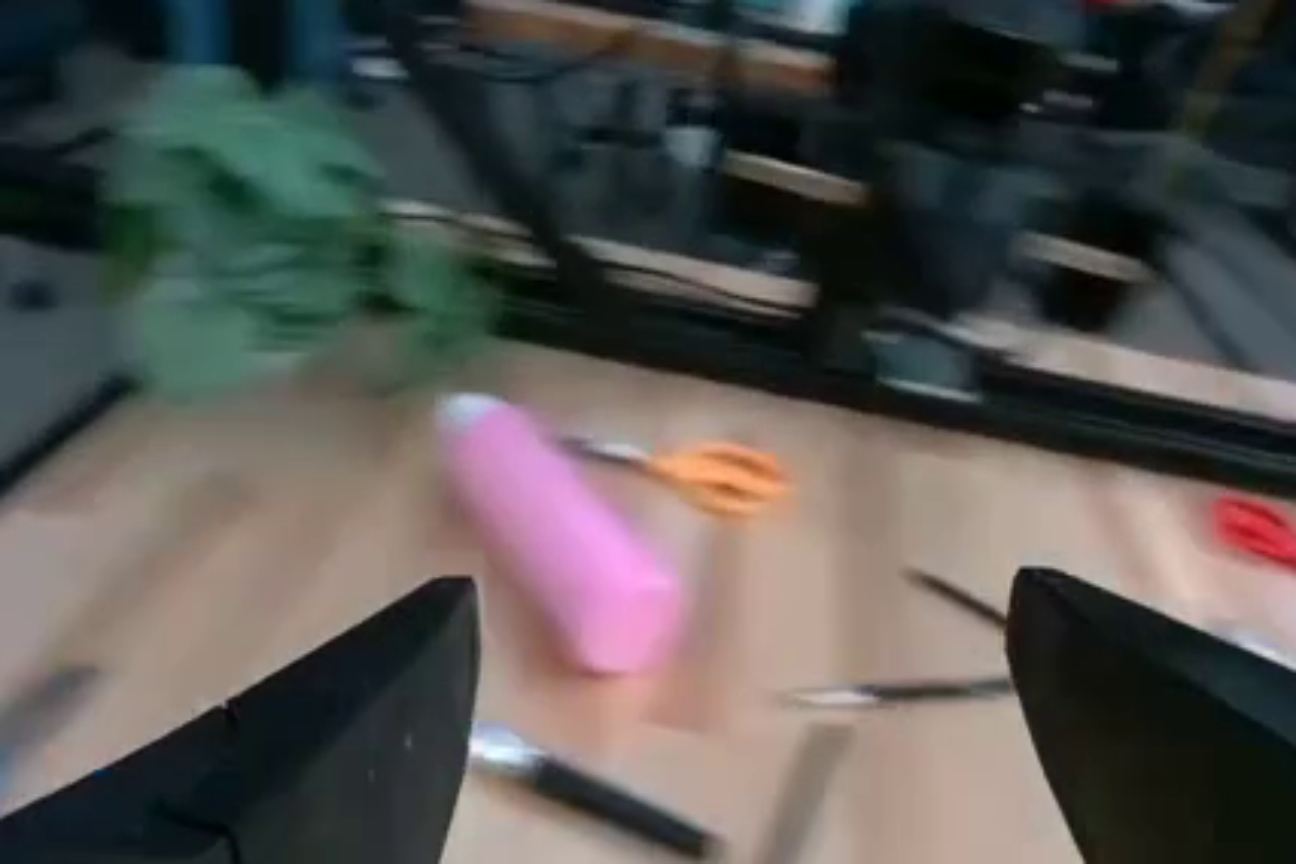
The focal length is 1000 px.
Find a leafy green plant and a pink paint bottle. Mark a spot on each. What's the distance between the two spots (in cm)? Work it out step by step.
Leafy green plant: at (263, 254), depth ≈ 47.1 cm
Pink paint bottle: at (594, 573), depth ≈ 38.5 cm
Offset across the image ≈ 21.8 cm
Depth offset = 47.1 - 38.5 = 8.6 cm
Straight-line distance = sqrt(offset across the image^2 + depth offset^2) = sqrt(21.8^2 + 8.6^2) = 23.4 cm
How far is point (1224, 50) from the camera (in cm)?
432.3
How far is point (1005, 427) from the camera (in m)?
0.619
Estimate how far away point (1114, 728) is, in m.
0.094
